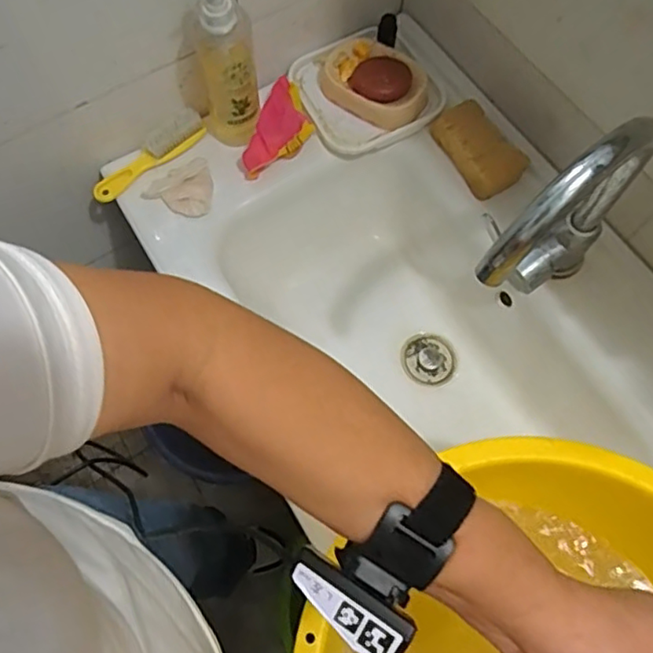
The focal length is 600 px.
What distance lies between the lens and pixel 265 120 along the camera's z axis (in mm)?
722

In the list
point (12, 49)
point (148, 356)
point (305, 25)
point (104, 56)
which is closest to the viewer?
point (148, 356)

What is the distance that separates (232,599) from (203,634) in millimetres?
920

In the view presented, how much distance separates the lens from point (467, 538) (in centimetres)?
29.8

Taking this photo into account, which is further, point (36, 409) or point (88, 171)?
point (88, 171)

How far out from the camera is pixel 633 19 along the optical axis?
55.5 centimetres

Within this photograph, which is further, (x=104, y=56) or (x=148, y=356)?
(x=104, y=56)

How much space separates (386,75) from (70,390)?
653 mm

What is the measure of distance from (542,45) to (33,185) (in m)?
0.606

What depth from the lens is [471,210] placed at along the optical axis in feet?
2.481

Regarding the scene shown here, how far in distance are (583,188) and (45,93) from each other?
1.757 feet

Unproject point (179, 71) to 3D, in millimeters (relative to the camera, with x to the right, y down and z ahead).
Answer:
(-176, -305, 688)

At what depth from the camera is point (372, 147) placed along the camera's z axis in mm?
763

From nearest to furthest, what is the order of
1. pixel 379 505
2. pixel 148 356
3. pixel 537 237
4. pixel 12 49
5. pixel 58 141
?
1. pixel 148 356
2. pixel 379 505
3. pixel 537 237
4. pixel 12 49
5. pixel 58 141

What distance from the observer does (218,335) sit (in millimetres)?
283

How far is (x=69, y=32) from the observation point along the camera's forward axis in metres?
0.557

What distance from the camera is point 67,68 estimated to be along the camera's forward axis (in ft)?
1.952

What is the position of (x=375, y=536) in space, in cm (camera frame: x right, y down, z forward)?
(2.3, 10.2, 29.9)

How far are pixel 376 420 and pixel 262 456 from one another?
2.37 inches

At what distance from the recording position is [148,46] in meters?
0.633

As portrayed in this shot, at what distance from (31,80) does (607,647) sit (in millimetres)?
658

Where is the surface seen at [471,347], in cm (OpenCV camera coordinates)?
(18.3, 2.6, 78.1)

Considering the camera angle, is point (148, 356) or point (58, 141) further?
point (58, 141)
